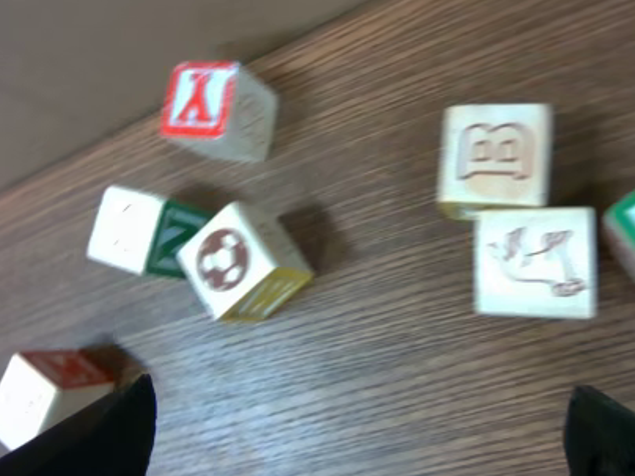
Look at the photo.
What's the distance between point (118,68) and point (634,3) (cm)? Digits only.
19.9

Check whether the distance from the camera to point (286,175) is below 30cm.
Yes.

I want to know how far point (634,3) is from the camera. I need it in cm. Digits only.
16.1

